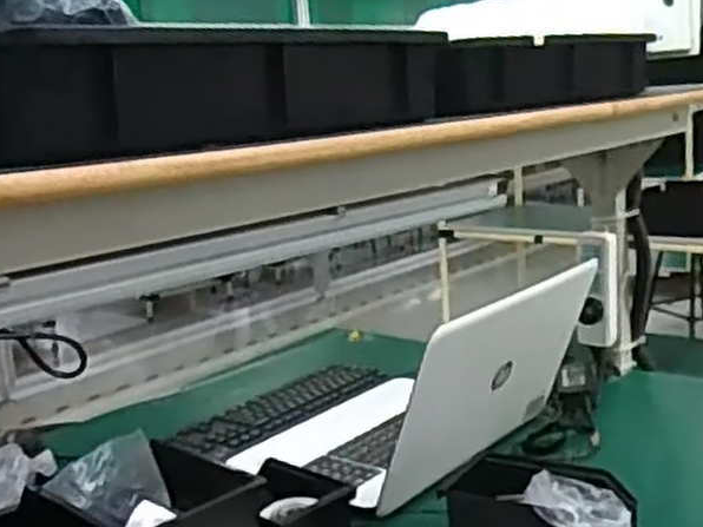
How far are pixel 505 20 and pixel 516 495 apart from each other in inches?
24.90

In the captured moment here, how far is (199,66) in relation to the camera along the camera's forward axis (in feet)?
2.044

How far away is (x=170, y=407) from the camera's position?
1438 mm

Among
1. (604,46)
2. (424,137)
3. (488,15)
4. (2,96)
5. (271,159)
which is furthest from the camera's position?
(488,15)

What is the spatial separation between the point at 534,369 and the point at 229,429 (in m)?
0.414

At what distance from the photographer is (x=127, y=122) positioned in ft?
1.874

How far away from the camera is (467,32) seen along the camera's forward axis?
1221 millimetres

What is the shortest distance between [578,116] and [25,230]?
62.2cm

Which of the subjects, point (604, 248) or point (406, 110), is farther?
point (604, 248)

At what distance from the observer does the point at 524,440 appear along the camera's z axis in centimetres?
117.7

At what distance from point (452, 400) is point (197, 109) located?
1.662ft

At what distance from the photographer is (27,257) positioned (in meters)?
0.557

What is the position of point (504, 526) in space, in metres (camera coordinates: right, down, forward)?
(0.151, 0.260, 0.921)

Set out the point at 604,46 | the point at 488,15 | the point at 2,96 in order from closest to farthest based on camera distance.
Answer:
1. the point at 2,96
2. the point at 604,46
3. the point at 488,15

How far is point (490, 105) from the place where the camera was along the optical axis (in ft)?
3.261

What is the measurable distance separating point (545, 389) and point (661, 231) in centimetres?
172.0

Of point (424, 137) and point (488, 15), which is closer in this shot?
point (424, 137)

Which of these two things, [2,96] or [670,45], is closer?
[2,96]

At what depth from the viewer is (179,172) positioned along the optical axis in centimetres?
57.6

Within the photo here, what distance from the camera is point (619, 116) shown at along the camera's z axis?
1.046 metres

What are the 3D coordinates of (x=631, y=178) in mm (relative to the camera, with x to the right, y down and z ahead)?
(412, -125, 1352)

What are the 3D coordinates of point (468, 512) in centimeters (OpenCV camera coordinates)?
(11.7, 24.6, 92.4)

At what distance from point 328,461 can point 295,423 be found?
150 millimetres
